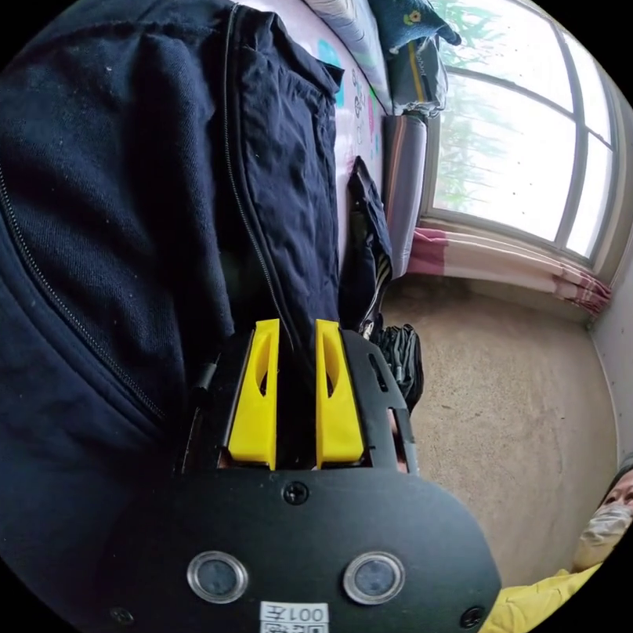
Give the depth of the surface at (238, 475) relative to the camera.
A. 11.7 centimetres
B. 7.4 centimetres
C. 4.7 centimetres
C
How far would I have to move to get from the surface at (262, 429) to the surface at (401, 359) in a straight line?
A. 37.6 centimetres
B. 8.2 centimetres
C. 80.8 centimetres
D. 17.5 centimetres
C
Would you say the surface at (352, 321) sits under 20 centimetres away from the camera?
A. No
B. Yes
A
